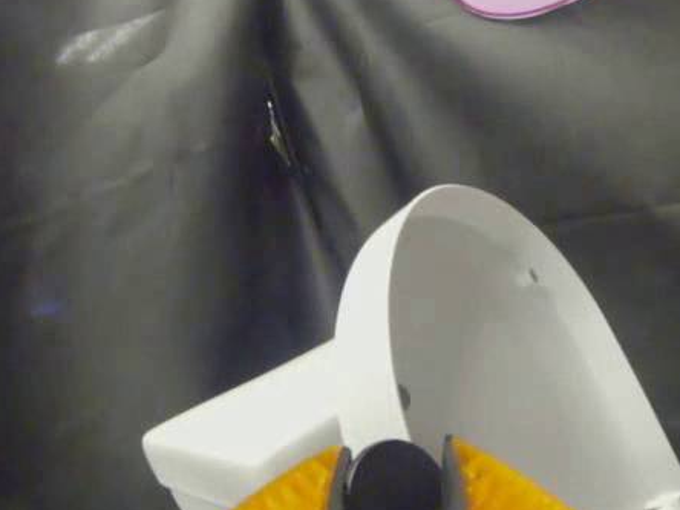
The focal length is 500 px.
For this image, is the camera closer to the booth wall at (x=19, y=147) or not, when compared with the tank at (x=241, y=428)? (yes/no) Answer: No.
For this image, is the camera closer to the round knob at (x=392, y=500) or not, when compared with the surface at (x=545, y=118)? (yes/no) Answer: Yes.
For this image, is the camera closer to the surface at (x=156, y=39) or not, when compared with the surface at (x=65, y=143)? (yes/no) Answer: No.
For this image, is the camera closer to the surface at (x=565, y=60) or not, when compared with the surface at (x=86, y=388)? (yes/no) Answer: No.
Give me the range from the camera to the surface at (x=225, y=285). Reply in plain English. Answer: I'd say 58.0 centimetres.
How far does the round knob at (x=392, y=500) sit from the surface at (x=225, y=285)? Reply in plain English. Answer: About 48.3 centimetres apart.
